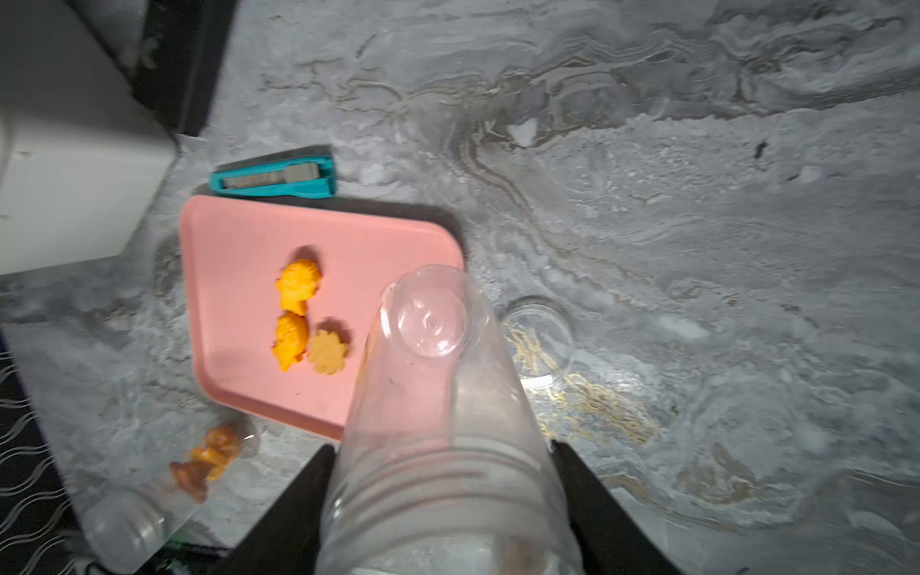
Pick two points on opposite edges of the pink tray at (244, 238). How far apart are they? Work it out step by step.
Real size: about 22.3 cm
Edges: (299, 427), (325, 210)
Size in the image = sqrt((325 - 299)^2 + (427 - 210)^2) = 219 px
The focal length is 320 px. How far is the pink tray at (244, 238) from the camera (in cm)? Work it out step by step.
Depth = focal length * real size / size in the image = 320 * 22.3 / 219 = 32.6 cm
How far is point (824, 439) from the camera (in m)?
0.225
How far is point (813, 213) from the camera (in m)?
0.204
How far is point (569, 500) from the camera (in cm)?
7.6
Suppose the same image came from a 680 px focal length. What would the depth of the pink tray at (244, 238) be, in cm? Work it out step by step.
Depth = focal length * real size / size in the image = 680 * 22.3 / 219 = 69.2 cm
